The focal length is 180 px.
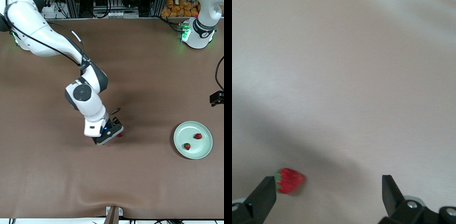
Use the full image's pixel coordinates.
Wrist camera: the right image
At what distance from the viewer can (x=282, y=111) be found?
26.4 centimetres

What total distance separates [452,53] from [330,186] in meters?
0.259

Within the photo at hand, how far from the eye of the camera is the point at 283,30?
29.8cm

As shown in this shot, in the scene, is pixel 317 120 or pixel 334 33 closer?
pixel 317 120

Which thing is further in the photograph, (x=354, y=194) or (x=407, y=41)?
(x=407, y=41)

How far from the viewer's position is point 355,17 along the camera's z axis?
0.965 feet

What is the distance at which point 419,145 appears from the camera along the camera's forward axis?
241mm

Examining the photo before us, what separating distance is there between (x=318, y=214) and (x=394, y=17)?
0.311 metres

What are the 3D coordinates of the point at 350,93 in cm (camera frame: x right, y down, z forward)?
(1.0, -2.7, 26.4)

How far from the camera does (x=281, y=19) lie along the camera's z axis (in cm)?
30.4

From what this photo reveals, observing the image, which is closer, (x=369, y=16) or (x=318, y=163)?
(x=318, y=163)

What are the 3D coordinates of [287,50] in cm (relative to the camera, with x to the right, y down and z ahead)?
(-9.1, -9.9, 28.9)

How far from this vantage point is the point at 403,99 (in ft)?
0.844

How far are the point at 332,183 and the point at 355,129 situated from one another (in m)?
0.078

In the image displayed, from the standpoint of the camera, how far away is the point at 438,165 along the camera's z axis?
23.4cm

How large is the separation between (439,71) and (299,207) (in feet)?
0.888

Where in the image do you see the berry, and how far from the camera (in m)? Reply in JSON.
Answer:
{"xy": [289, 180], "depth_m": 0.232}

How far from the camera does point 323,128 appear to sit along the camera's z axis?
25.4 centimetres
